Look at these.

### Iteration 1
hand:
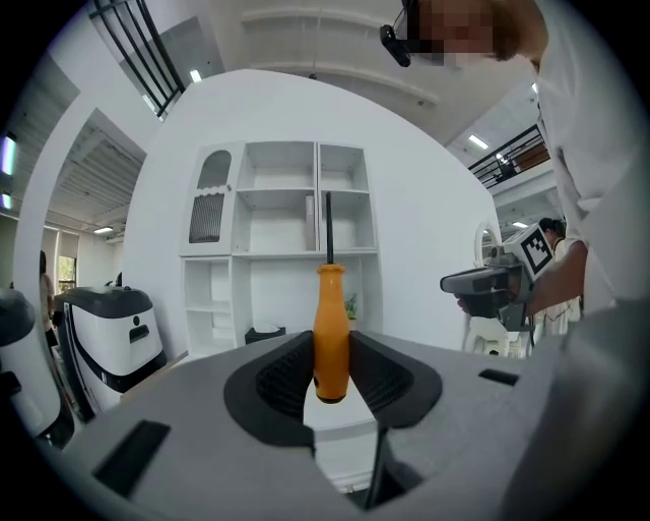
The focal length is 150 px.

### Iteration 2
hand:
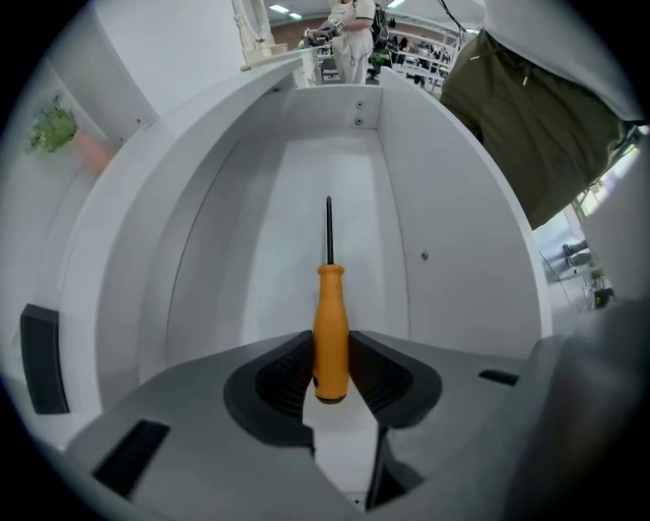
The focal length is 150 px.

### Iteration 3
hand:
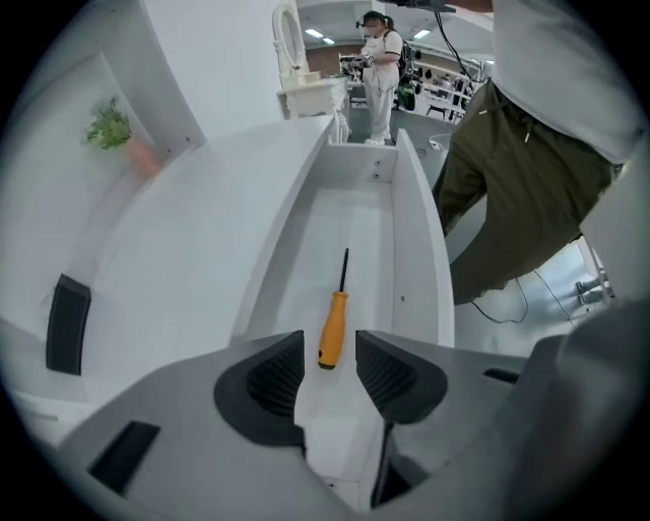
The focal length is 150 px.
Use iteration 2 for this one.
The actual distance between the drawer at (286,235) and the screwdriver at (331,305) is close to 0.097 m.
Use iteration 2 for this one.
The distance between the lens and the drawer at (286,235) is 0.161 m.
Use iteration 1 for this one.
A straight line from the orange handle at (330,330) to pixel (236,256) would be 0.675 m long.
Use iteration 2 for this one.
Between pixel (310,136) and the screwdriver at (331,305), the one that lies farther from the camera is pixel (310,136).
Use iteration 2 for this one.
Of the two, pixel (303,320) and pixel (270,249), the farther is pixel (270,249).
